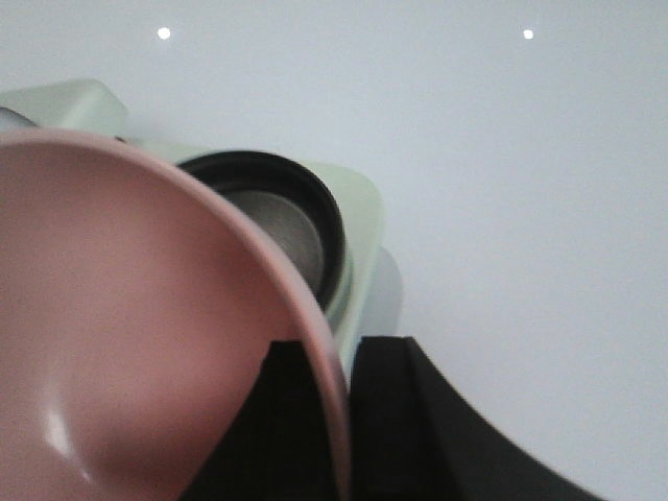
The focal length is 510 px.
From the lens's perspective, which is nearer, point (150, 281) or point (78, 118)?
point (150, 281)

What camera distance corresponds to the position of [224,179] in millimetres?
367

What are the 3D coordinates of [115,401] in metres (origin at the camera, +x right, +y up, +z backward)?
(-0.066, -0.050, -0.158)

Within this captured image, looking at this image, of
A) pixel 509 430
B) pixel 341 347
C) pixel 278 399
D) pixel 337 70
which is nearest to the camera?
pixel 278 399

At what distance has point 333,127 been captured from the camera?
0.470 metres

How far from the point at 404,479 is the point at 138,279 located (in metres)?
0.103

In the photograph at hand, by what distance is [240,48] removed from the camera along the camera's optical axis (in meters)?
0.547

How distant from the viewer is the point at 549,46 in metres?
0.489

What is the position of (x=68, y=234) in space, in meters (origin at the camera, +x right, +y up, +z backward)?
(-0.071, 0.001, -0.140)

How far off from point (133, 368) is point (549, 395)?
0.271m

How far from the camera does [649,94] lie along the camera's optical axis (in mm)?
444

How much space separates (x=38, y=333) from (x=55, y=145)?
0.217ft

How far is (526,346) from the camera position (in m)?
0.348

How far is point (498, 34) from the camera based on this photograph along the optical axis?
507 mm

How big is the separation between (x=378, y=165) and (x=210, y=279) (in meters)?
0.314

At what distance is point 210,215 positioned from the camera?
133 mm

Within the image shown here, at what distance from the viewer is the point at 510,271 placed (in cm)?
37.8

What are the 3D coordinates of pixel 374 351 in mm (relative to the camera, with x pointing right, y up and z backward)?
(9, -24, -108)

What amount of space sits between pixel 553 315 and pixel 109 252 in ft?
1.005

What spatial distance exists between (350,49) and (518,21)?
0.551ft

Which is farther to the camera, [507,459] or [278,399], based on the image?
[278,399]

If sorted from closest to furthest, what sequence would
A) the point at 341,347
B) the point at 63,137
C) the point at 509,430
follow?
the point at 63,137, the point at 341,347, the point at 509,430
